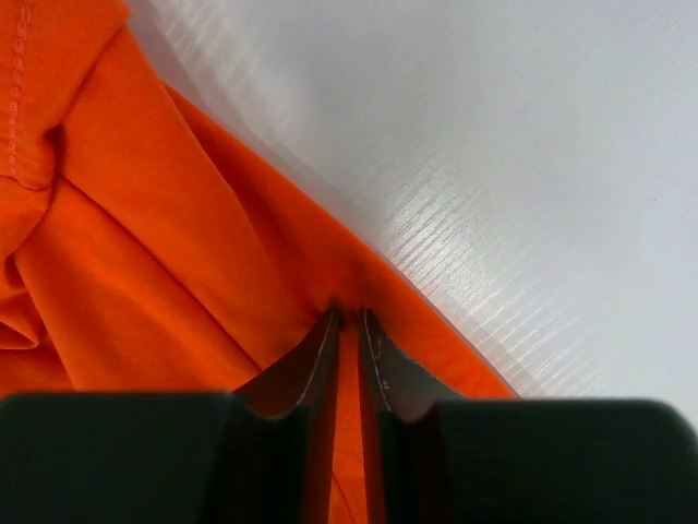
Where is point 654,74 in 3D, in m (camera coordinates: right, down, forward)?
(0.094, -0.058, 0.130)

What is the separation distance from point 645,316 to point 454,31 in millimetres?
129

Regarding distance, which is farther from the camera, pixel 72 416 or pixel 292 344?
pixel 292 344

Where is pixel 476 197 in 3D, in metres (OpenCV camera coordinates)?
(0.041, -0.022, 0.141)

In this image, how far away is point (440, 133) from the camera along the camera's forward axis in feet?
0.436

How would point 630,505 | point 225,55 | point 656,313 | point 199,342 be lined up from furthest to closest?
point 656,313 > point 199,342 > point 225,55 > point 630,505

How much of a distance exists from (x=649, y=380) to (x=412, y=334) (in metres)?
0.109

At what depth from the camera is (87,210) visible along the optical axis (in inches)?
5.10

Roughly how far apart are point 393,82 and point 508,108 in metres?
0.037

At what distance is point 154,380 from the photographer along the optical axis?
14.1 cm

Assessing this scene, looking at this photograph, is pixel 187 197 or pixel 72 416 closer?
pixel 72 416

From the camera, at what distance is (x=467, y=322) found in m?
0.158

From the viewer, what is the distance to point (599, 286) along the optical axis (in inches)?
6.15

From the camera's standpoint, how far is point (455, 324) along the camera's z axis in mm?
158

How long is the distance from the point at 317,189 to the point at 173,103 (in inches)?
1.93

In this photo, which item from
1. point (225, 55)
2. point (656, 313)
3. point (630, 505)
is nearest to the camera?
point (630, 505)

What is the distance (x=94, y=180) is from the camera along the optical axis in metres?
0.127

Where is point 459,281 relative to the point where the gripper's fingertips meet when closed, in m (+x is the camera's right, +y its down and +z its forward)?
(0.040, -0.011, 0.002)

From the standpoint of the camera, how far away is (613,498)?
0.027 meters

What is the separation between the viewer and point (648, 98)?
13.3 centimetres

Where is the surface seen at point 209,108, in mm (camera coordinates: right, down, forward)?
(-42, -45, 125)

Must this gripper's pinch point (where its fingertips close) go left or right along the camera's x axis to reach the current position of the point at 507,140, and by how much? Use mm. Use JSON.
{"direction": "right", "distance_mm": 51}

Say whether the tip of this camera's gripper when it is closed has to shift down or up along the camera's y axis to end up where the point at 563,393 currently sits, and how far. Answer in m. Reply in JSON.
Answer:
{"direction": "down", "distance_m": 0.038}

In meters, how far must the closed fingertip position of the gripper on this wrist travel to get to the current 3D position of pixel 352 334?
0.008

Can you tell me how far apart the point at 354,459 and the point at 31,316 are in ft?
0.398

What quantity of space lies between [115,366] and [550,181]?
0.158m

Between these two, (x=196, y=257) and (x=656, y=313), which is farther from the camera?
(x=656, y=313)
